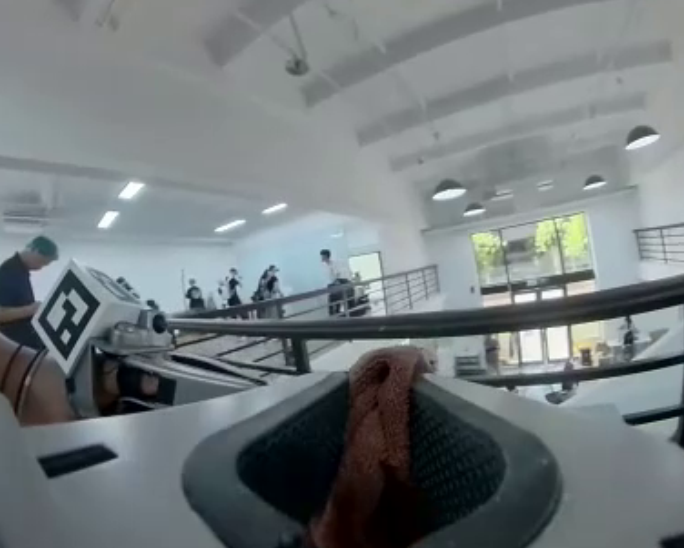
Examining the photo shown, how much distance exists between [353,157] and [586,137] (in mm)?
5025

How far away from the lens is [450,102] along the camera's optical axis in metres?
3.733

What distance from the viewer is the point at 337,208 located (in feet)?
14.142

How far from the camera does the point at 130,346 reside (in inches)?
7.79

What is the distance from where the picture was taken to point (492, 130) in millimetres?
4471

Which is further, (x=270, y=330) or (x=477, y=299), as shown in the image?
(x=477, y=299)

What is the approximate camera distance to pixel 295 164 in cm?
356.1

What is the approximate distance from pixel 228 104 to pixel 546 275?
7439 millimetres

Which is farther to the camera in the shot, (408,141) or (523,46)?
(408,141)

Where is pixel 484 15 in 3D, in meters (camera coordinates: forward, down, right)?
(2.042, -2.888, 1.546)

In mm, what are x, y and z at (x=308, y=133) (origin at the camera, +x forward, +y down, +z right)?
(3781, -2066, -537)

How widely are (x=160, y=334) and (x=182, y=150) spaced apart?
274.7cm

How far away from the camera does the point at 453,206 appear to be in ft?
21.198

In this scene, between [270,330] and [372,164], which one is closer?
[270,330]

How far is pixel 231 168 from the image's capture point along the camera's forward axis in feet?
9.086

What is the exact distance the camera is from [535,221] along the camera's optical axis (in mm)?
5601

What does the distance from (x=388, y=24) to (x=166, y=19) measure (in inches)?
90.07
